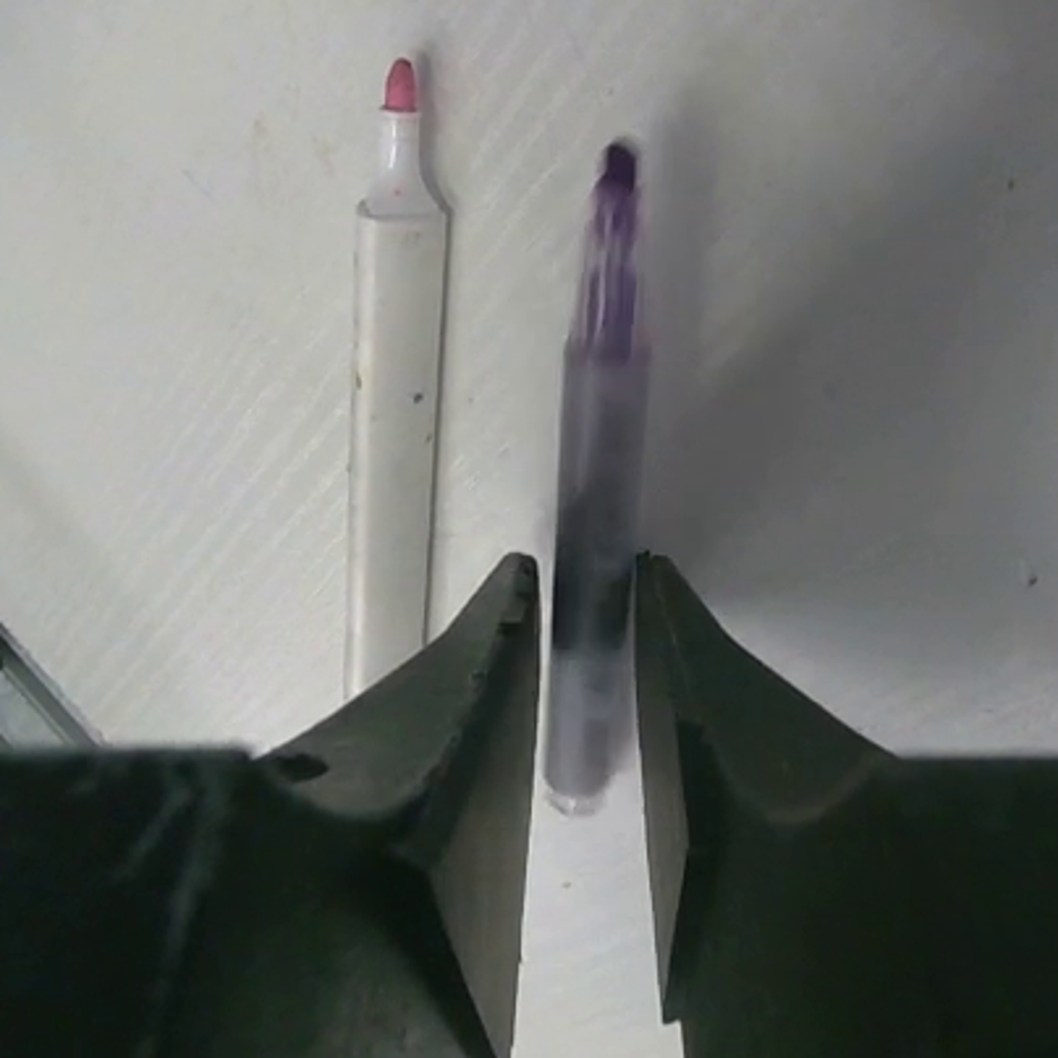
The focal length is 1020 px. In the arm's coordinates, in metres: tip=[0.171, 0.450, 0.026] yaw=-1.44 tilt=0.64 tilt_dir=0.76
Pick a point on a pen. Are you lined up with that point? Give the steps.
Pen: pixel (603, 399)
Going straight down, the gripper lands at: (588, 578)
Error right in the picture ≈ 0.003 m
Error up in the picture ≈ 0.029 m
Picture right, in the arm's axes = (cos(yaw), sin(yaw)) = (cos(-1.44), sin(-1.44)) = (0.130, -0.991)
Picture up, in the arm's axes = (-sin(yaw), cos(yaw)) = (0.991, 0.130)
Move = error right × picture right + error up × picture up = 0.003 × (0.130, -0.991) + 0.029 × (0.991, 0.130) = (0.029, 0.001) m
New position = tip + move = (0.171, 0.450) + (0.029, 0.001) = (0.200, 0.451) m
Length of the move = √(0.029² + 0.001²) = 0.029 m
Lined up (within 0.02 m)? 0.029 ≥ 0.02, so no
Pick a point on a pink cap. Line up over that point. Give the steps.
Pink cap: pixel (399, 85)
Going straight down, the gripper lands at: (588, 578)
Error right in the picture ≈ -0.025 m
Error up in the picture ≈ 0.068 m
Picture right, in the arm's axes = (cos(yaw), sin(yaw)) = (cos(-1.44), sin(-1.44)) = (0.130, -0.991)
Picture up, in the arm's axes = (-sin(yaw), cos(yaw)) = (0.991, 0.130)
Move = error right × picture right + error up × picture up = -0.025 × (0.130, -0.991) + 0.068 × (0.991, 0.130) = (0.064, 0.034) m
New position = tip + move = (0.171, 0.450) + (0.064, 0.034) = (0.235, 0.484) m
Length of the move = √(0.064² + 0.034²) = 0.072 m
Lined up to begin with (within 0.02 m)? 0.072 ≥ 0.02, so no
